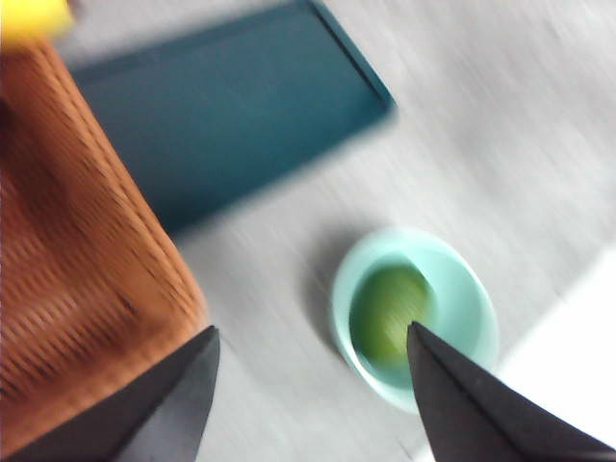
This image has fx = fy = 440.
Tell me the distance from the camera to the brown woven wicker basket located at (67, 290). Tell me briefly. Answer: Close to 11.0 inches.
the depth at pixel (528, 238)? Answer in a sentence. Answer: It's roughly 17.0 inches from the lens.
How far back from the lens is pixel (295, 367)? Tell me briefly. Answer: Roughly 12.6 inches.
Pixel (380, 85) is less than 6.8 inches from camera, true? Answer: No.
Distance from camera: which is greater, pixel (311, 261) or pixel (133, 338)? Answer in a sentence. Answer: Pixel (311, 261) is the more distant one.
